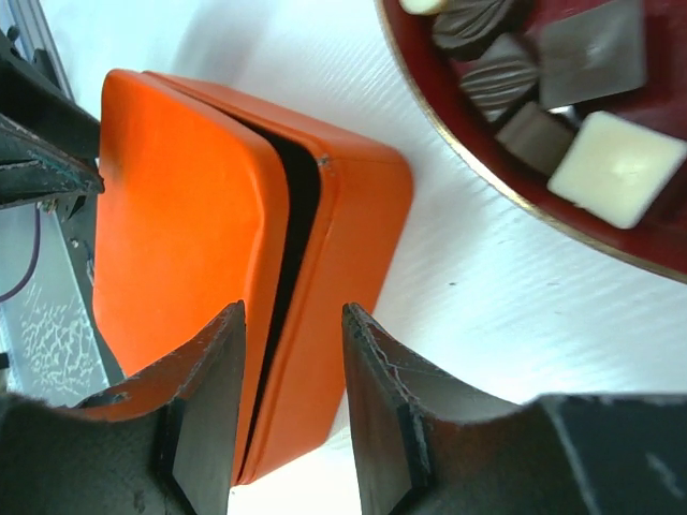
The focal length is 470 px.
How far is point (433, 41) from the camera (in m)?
0.18
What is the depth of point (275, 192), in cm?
16.6
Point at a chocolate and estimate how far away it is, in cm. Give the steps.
Location: (474, 20)
Opposite edges: (433, 30), (514, 30)
Span in pixels = 514 − 433 = 81 px
Physical span ≈ 2.9 cm
Depth = focal length × physical span ÷ span in pixels = 470 × 2.9 ÷ 81 = 16.8 cm
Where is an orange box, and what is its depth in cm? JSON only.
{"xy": [253, 204], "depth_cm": 16.7}
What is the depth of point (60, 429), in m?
0.04
